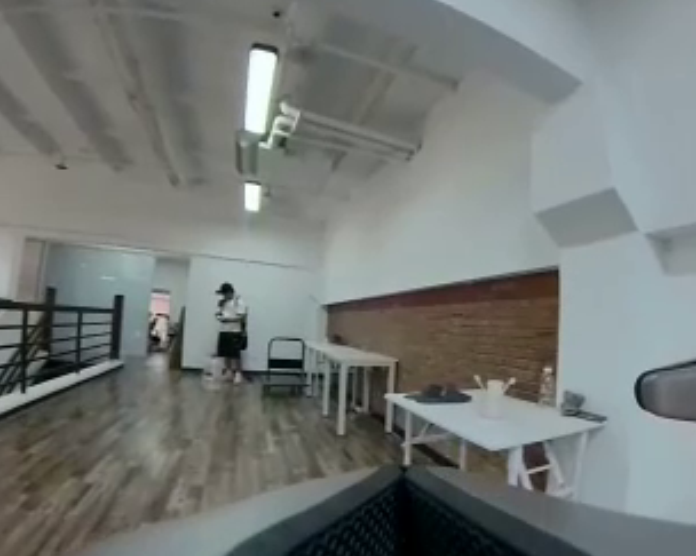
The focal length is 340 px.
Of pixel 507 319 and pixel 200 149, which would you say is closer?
pixel 507 319

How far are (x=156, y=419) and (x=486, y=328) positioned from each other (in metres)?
3.138

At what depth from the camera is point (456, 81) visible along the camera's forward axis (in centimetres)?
258.5

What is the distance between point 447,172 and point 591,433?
83.74 inches

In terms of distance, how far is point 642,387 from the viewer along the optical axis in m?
0.148

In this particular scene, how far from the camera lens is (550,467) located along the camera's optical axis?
0.999 m

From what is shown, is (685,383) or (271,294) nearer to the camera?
(685,383)

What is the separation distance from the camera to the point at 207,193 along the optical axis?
19.029 feet

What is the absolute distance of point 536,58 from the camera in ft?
3.571

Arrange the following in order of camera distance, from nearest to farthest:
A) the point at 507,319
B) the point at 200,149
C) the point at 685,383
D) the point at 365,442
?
the point at 685,383, the point at 507,319, the point at 365,442, the point at 200,149

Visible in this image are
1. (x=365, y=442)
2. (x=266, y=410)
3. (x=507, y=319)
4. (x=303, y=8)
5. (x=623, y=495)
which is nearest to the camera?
(x=623, y=495)

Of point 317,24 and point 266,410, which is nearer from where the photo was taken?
point 317,24

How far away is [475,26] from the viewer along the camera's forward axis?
40.18 inches

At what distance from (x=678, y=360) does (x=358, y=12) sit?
5.644 feet

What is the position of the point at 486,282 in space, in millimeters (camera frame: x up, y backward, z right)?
(-23, -2161, 915)

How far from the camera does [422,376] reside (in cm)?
286.9

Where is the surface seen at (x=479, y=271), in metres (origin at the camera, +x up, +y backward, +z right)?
(0.051, -2.080, 0.831)

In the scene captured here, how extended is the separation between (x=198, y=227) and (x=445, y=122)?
4477 mm

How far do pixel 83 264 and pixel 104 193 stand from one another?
1338mm

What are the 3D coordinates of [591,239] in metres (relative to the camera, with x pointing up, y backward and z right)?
(0.178, -1.213, 1.002)

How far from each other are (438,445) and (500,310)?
4.144 feet

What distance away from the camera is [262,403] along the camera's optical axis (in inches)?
164.05

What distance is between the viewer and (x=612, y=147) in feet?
3.324
